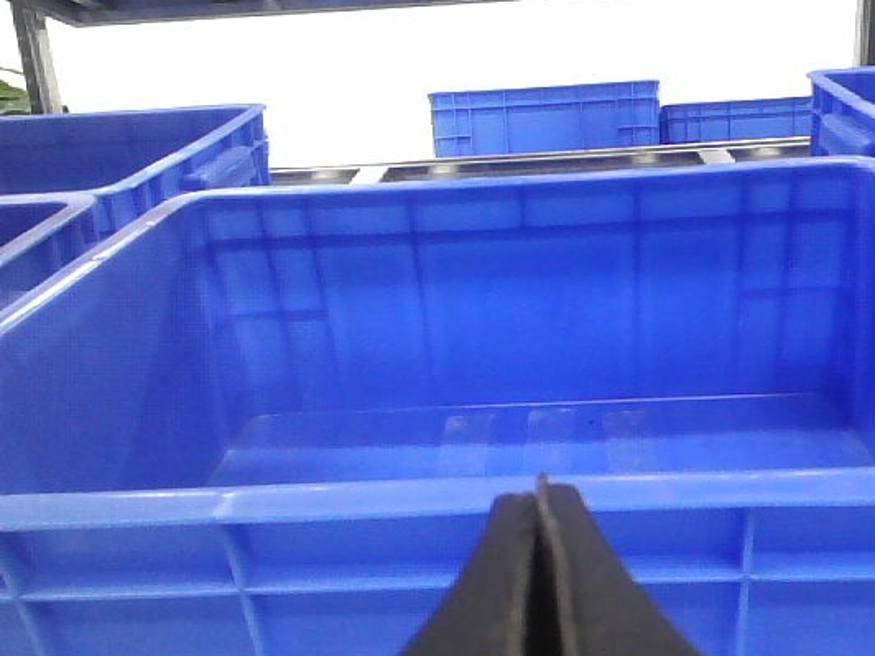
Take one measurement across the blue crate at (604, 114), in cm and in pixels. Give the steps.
Real span ~ 41.6 cm
Edge pixels: (433, 126), (658, 112)
Apparent span = sqrt((658 - 433)**2 + (126 - 112)**2) = 225 px
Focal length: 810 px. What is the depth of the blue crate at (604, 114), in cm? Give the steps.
Depth = focal length * real span / apparent span = 810 * 41.6 / 225 = 149.8 cm
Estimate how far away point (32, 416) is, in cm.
34.1
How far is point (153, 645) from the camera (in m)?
0.235
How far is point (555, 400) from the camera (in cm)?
54.9
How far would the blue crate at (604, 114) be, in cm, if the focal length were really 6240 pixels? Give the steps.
Depth = focal length * real span / apparent span = 6240 * 41.6 / 225 = 1153.7 cm
